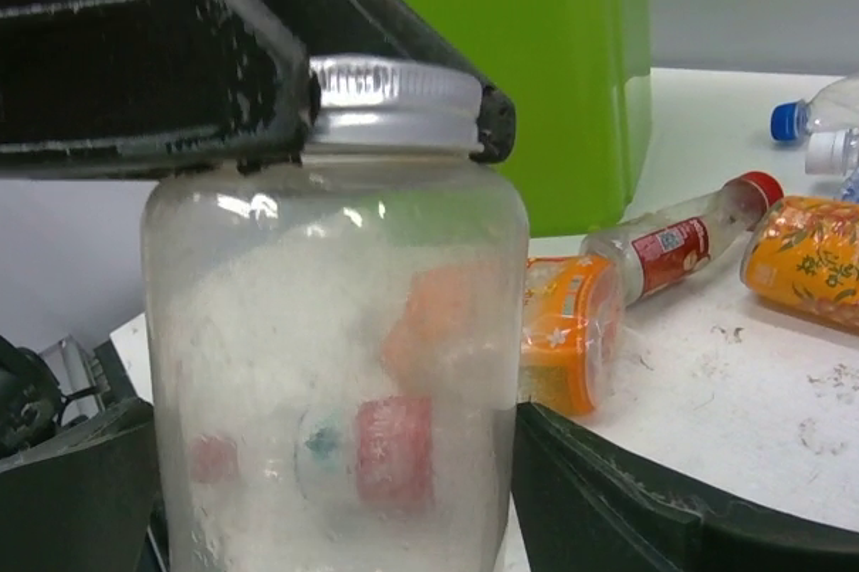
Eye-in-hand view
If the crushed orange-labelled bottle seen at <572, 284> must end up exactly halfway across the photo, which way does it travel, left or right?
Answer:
left
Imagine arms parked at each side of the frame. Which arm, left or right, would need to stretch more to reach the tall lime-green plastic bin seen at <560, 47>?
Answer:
left
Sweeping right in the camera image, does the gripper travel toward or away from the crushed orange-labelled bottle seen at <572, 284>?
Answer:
toward
